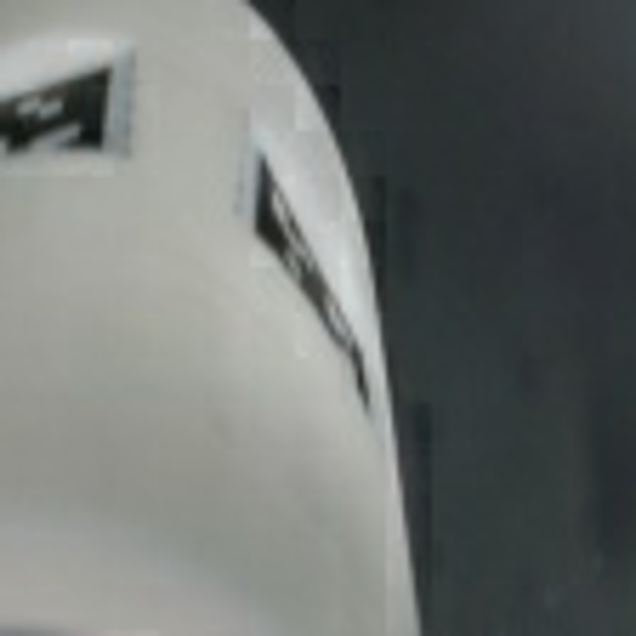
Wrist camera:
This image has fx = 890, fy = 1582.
| depth reading for the point at x=485, y=451 | 26cm |
| range the point at x=485, y=70 to the point at x=485, y=451 | 6cm |
| the point at x=502, y=383 → the point at x=388, y=337 length | 3cm |
| range the point at x=428, y=383 to the point at x=627, y=593 | 7cm |
| the point at x=388, y=337 z-depth | 25cm |
| the point at x=445, y=411 distance to camera | 25cm |
